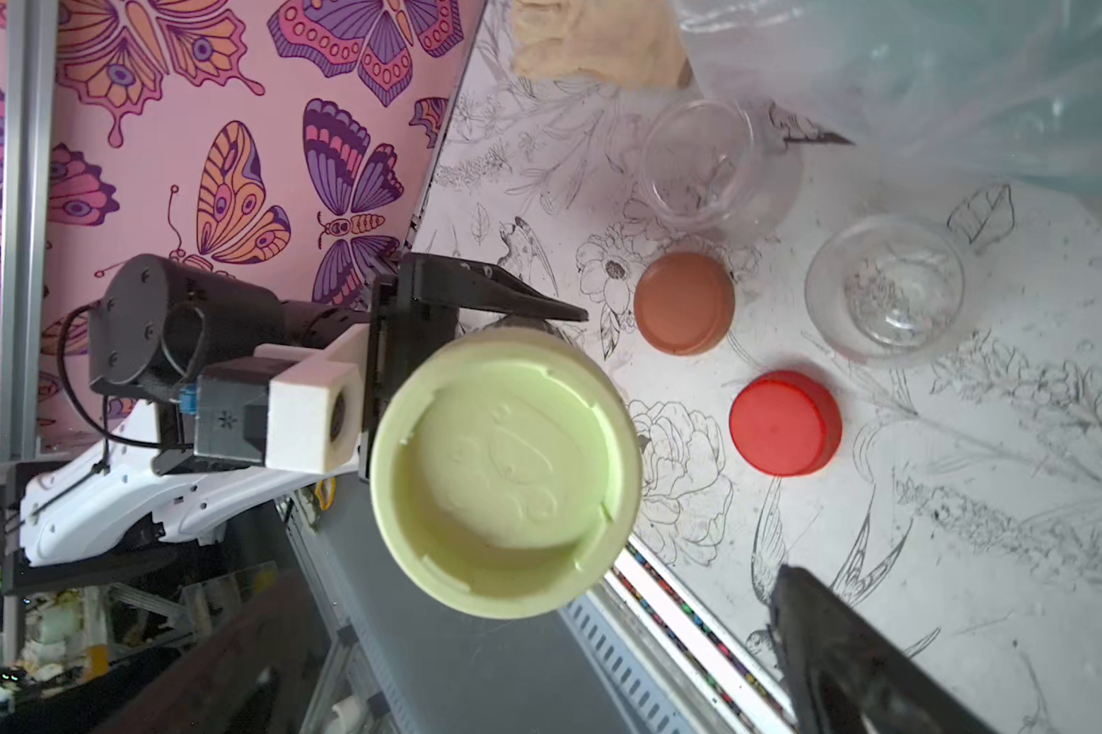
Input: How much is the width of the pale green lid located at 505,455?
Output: About 7.9 centimeters.
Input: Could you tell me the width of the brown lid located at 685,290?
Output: About 8.2 centimeters.
